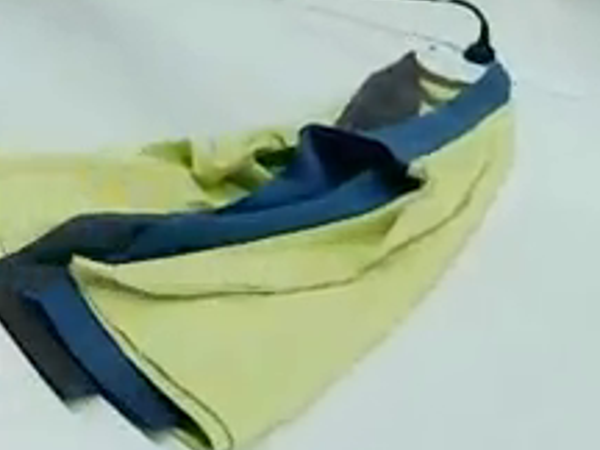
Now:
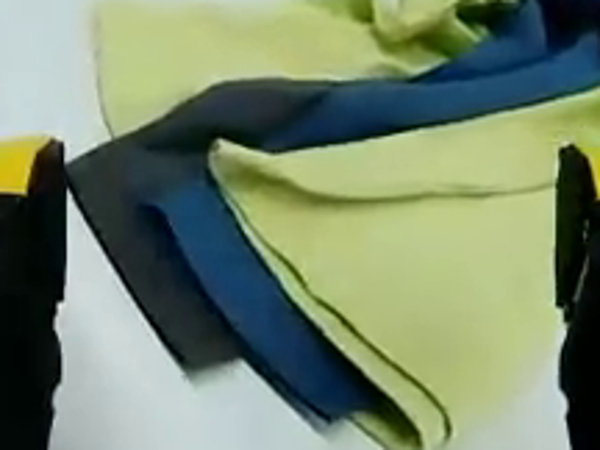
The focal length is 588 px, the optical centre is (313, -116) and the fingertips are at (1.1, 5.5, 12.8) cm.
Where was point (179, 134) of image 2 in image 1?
[49, 252]
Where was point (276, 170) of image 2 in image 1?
[115, 276]
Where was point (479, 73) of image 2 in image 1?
[269, 205]
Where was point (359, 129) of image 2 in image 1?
[177, 247]
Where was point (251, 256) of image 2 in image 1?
[101, 331]
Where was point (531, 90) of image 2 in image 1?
[311, 216]
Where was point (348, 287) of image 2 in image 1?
[167, 351]
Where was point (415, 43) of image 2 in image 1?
[225, 181]
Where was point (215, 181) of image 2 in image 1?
[75, 283]
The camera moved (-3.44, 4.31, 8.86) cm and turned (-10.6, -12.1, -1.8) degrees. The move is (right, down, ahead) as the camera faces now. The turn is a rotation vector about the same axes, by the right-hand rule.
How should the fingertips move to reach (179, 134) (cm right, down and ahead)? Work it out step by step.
In image 1: (49, 252)
Lens distortion: too large to triangulate
Depth ≈ 18.7 cm
Right of the camera ≈ -4.6 cm
Down from the camera ≈ 8.7 cm
From the fingertips = (right, down, depth) − fingertips = (-4.6, 8.7, 18.7) − (1.1, 5.5, 12.8) = (-5.7, 3.2, 5.9) cm
Between the fingers? no
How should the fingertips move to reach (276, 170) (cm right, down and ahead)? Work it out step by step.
In image 1: (115, 276)
Lens distortion: too large to triangulate
Depth ≈ 17.2 cm
Right of the camera ≈ -1.2 cm
Down from the camera ≈ 9.2 cm
From the fingertips = (right, down, depth) − fingertips = (-1.2, 9.2, 17.2) − (1.1, 5.5, 12.8) = (-2.3, 3.7, 4.4) cm
Between the fingers? no
